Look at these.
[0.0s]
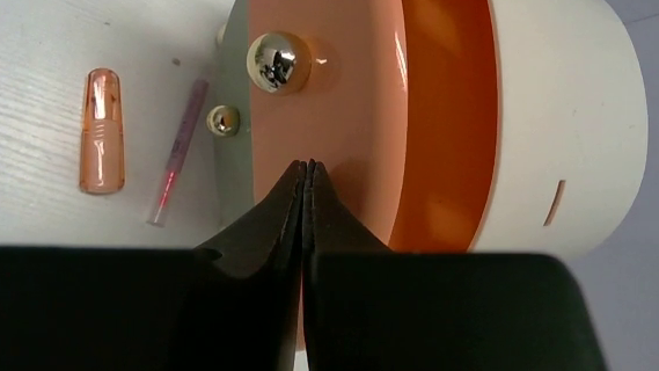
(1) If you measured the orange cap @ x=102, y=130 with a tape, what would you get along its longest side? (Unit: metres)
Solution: 0.086 m
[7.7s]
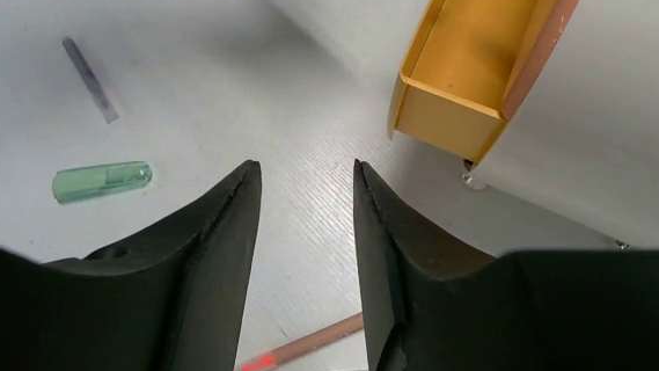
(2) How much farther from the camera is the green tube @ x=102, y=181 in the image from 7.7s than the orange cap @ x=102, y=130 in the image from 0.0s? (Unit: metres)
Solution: 0.096 m
